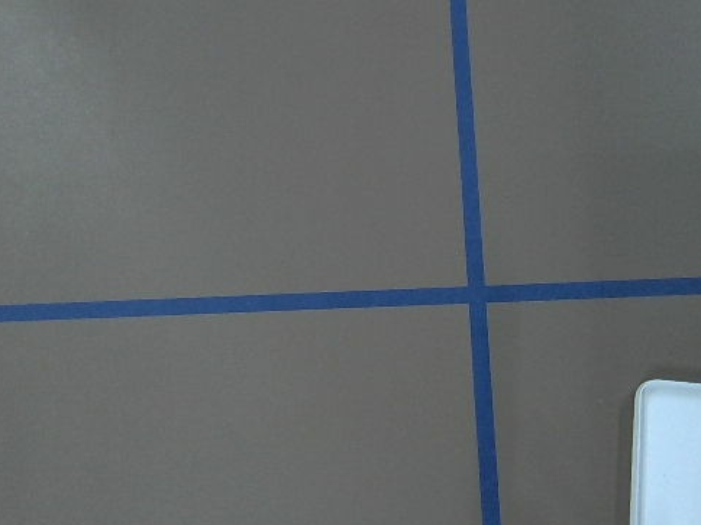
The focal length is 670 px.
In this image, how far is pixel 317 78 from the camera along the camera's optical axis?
0.42m

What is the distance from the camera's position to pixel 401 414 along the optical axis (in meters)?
0.38

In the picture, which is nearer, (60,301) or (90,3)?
(60,301)

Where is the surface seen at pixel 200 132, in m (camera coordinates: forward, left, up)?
(0.421, 0.093, 0.081)

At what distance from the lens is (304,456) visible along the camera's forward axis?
1.248 feet

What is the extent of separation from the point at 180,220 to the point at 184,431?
0.412 feet

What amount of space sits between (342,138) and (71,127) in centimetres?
17.0

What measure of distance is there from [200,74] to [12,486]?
0.889 feet

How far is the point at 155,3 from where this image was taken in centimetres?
44.0

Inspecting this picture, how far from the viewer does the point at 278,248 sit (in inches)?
15.91

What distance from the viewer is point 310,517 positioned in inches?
14.73

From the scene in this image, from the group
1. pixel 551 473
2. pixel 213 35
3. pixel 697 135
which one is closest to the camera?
pixel 551 473

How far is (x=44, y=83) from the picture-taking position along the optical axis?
43.5 cm

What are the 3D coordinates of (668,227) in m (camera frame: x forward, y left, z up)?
(0.391, -0.186, 0.020)

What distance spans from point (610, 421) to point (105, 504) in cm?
29.0

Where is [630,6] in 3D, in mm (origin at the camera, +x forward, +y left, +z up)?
(419, -174, 159)

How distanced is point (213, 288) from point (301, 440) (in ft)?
0.34

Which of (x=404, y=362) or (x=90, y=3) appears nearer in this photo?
(x=404, y=362)

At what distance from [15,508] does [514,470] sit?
0.29 meters

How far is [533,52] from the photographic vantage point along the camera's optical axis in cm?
41.7

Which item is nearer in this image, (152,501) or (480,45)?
(152,501)

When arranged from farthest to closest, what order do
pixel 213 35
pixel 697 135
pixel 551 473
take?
pixel 213 35 > pixel 697 135 > pixel 551 473

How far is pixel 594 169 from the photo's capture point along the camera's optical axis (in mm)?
400
